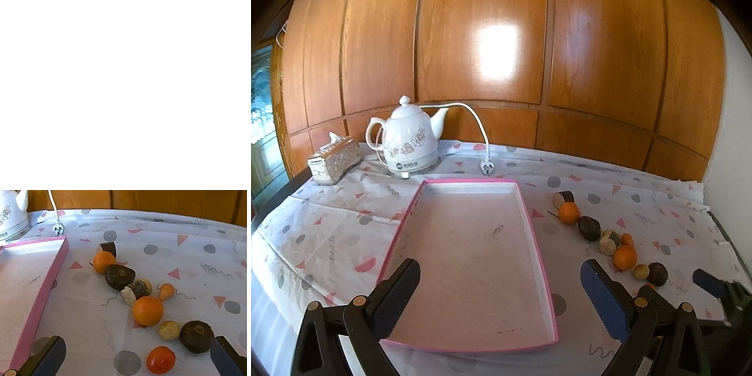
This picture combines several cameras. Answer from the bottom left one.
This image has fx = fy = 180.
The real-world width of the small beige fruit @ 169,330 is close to 2.6 centimetres.
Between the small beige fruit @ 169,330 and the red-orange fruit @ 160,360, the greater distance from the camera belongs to the small beige fruit.
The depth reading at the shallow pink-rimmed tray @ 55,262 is 28.1 centimetres.
